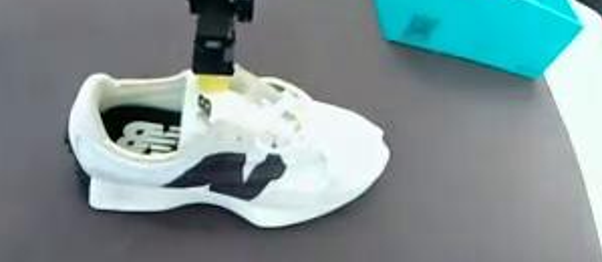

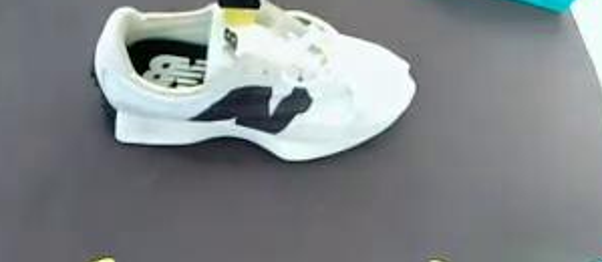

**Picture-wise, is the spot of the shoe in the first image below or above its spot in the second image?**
below

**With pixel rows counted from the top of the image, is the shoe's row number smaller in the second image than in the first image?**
yes

